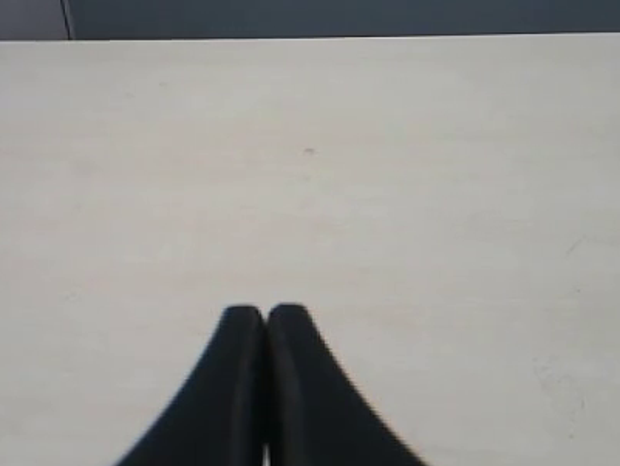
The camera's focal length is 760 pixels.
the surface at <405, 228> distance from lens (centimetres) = 47
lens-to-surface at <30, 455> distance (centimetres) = 33
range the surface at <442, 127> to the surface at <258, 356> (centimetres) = 48
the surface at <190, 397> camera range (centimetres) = 9
